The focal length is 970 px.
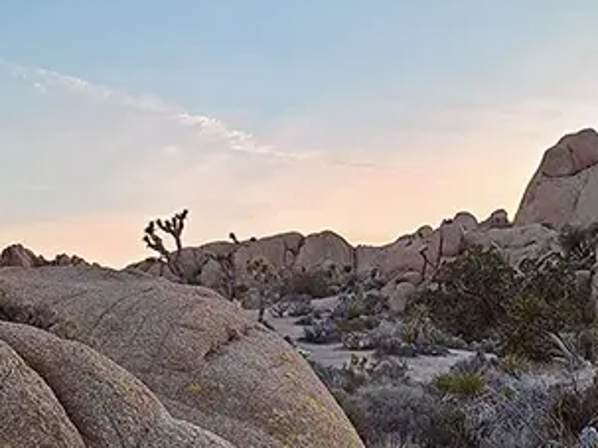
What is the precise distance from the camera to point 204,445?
636 cm

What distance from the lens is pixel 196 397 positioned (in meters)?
7.82

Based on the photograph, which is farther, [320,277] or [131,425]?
[320,277]

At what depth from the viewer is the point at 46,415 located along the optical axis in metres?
6.06

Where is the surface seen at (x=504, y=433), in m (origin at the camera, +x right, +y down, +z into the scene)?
(2.82, 2.87, 13.04)

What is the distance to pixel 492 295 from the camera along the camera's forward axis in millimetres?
33764

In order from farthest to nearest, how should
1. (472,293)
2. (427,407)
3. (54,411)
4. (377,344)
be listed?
1. (472,293)
2. (377,344)
3. (427,407)
4. (54,411)

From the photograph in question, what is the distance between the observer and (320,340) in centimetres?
3411

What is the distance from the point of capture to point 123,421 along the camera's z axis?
6318 mm

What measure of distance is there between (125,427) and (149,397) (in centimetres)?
41

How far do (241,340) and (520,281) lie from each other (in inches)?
1039

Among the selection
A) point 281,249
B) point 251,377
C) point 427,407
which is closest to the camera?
point 251,377

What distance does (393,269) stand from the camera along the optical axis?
5930 centimetres

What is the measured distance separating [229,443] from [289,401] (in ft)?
3.27

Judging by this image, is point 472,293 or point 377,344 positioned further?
point 472,293

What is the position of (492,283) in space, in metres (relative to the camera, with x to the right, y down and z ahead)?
(6.83, 2.11, 33.95)

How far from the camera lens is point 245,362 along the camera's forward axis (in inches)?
330

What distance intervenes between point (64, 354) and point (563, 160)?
5617 centimetres

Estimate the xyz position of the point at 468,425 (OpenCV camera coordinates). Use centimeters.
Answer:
(254, 301, 1421)

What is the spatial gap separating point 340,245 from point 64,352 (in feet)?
233

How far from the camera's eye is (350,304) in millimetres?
45102

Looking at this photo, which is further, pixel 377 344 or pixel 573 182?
pixel 573 182

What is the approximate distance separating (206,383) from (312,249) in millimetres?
69803
